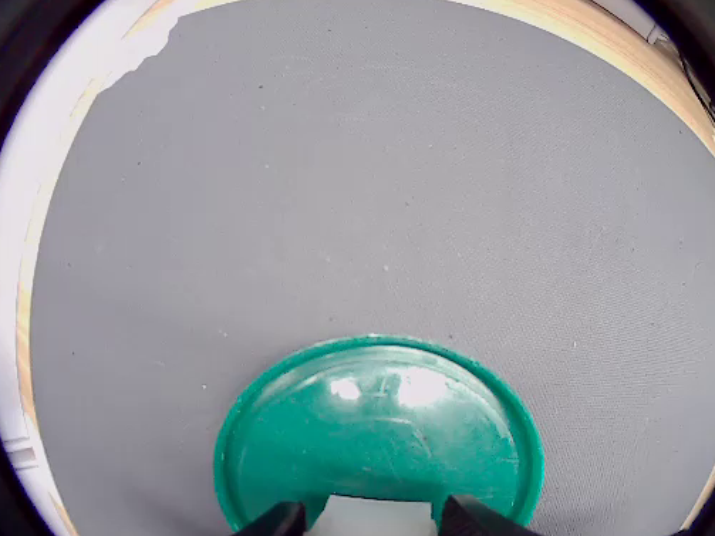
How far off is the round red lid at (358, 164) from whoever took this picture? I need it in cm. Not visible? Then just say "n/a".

n/a

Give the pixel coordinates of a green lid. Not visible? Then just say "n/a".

(378, 411)

